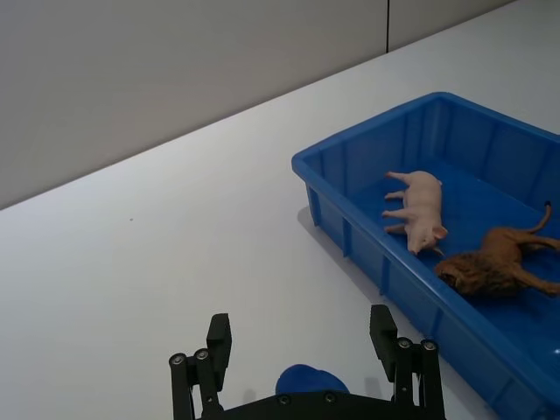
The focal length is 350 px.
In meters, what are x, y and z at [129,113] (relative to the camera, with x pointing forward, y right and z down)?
(0.458, -0.204, -0.122)

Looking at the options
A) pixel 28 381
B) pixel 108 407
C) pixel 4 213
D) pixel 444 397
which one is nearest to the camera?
pixel 444 397

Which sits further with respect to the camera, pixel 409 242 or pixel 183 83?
pixel 183 83

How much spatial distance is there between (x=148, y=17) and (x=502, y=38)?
0.575 meters

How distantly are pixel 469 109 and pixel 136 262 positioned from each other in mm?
340

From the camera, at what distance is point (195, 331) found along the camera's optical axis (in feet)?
0.878

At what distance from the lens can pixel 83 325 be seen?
285 mm

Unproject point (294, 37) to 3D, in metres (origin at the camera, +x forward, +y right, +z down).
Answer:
(0.520, 0.020, -0.254)

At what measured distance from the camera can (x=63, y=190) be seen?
0.439 metres

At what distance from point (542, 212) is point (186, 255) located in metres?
0.316

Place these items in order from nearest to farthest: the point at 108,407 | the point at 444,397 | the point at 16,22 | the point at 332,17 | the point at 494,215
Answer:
the point at 444,397 → the point at 108,407 → the point at 494,215 → the point at 16,22 → the point at 332,17

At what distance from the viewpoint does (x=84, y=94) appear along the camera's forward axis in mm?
420

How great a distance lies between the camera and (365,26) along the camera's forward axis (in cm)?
57.4

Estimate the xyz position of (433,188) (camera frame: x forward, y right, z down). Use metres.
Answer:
(0.292, 0.129, -0.014)

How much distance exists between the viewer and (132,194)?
1.346 ft

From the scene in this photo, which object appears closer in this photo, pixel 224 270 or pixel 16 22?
pixel 224 270

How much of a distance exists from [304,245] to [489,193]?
0.178m

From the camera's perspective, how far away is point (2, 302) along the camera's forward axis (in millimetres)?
315

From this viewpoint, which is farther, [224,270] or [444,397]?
[224,270]

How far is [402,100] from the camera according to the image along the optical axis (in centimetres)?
48.3

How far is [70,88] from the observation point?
1.341ft

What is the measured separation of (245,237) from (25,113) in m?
0.304

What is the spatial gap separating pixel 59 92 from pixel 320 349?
0.408 metres
